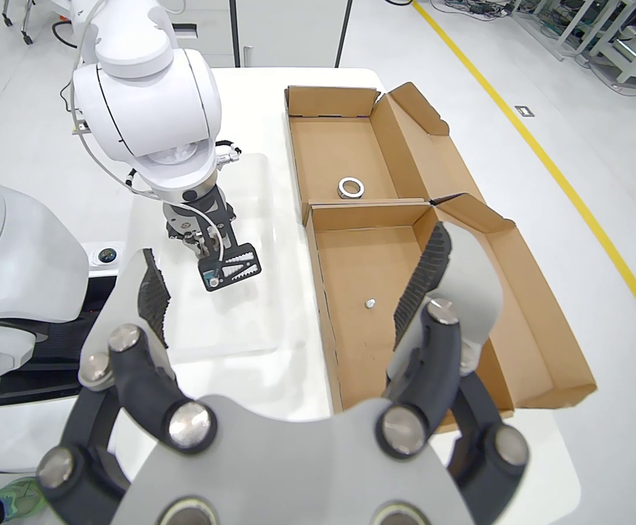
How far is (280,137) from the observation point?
59.6cm

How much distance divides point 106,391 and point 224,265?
0.240 metres

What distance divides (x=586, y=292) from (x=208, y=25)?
201.8 cm

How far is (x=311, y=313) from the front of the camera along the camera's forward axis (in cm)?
44.3

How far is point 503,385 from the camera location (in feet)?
1.243

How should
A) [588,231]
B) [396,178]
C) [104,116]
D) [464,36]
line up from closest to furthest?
[104,116] < [396,178] < [588,231] < [464,36]

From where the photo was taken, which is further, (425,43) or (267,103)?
(425,43)

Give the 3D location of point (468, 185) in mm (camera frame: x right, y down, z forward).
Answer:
(363, -186, 686)

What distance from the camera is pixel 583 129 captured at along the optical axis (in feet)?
6.753

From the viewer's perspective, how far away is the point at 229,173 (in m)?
0.533

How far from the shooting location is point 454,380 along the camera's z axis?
7.1cm

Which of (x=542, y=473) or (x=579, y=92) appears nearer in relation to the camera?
(x=542, y=473)

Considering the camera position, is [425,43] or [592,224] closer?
[592,224]

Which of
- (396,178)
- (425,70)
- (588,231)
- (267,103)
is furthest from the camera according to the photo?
(425,70)

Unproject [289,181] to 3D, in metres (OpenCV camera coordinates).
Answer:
(-0.062, -0.158, 0.548)

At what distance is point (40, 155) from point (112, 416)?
198.1 centimetres

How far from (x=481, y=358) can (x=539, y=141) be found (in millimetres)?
2228

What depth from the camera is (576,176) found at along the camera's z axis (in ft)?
5.883

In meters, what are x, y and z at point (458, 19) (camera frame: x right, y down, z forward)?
(1.481, -2.527, 2.690)

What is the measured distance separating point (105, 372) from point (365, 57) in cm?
269.9

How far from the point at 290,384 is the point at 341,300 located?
0.462ft

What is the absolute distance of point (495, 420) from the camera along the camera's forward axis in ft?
0.248

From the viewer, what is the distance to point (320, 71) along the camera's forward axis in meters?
0.729
